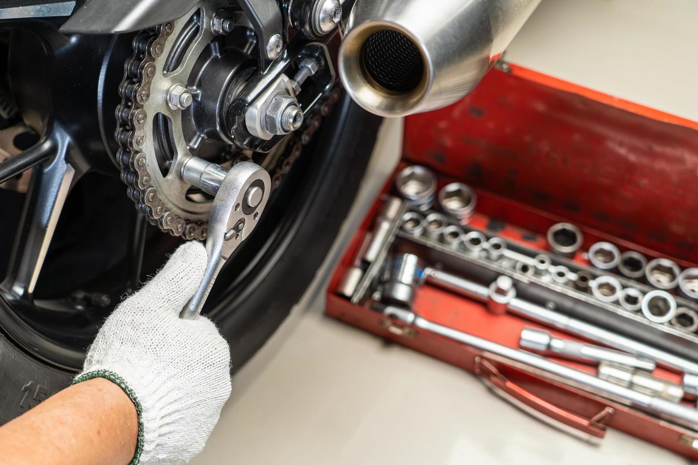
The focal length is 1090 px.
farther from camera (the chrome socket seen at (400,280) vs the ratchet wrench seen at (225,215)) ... the chrome socket
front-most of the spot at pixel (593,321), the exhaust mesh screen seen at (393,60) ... the exhaust mesh screen seen at (393,60)
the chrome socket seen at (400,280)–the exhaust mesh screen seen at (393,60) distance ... 0.318 m
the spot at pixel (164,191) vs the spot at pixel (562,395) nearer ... the spot at pixel (164,191)
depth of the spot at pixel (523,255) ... 1.148 m
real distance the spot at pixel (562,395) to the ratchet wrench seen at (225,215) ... 0.383 m
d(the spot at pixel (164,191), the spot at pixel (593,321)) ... 0.468 m
